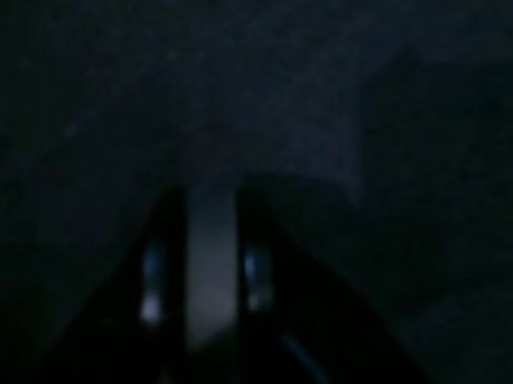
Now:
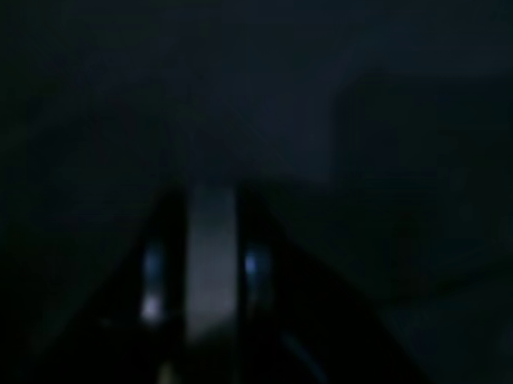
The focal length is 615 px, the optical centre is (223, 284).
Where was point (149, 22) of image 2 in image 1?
[64, 109]
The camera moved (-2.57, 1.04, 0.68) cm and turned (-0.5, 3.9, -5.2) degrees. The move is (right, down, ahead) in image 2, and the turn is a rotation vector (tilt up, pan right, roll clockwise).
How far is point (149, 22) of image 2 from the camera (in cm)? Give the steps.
In image 1: (64, 109)
Lens distortion: small
Corrected for the turn = (64, 109) rotated by (0.5, -3.9, 5.2) degrees = (35, 84)
Shift in x = 35 - 149 = -114 px
Pixels from centre = 35 - 223 = -188 px
Depth = (focal length * move right - pixels from centre * move ahead) / shift = (615 * (-2.57) - (-188) * 0.68) / (-114) = (-1580.55 - (-127.84)) / (-114) = -1452.71 / (-114) = 12.7 cm
